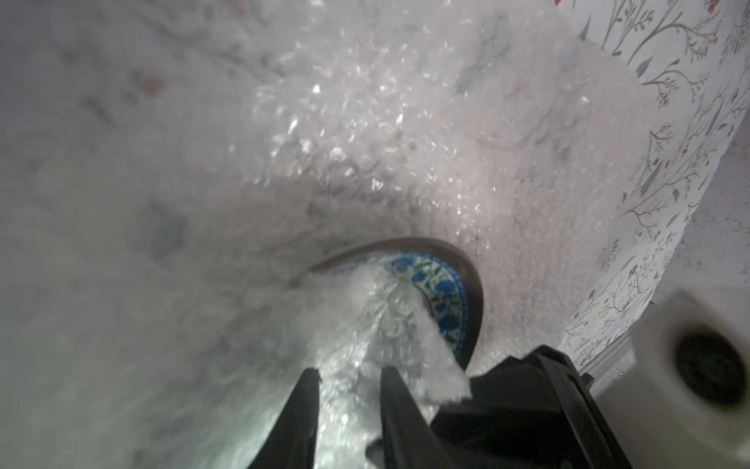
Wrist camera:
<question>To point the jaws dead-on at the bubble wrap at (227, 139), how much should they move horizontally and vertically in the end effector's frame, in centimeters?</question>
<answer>3.6cm to the left; 7.7cm up</answer>
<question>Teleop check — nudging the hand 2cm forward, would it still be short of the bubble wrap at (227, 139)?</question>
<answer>No</answer>
